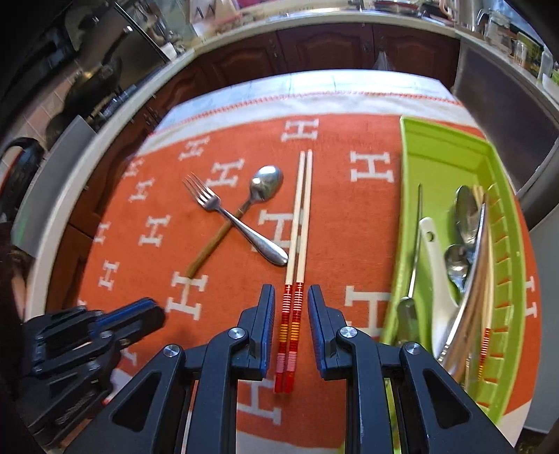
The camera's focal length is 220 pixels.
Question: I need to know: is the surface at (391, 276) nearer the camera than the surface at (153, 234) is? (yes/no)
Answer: yes

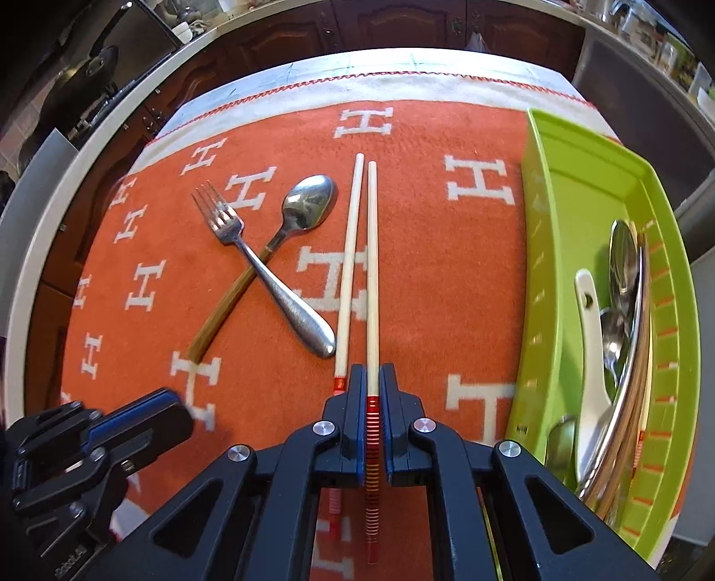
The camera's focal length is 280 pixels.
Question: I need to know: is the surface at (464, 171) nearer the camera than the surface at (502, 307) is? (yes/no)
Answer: no

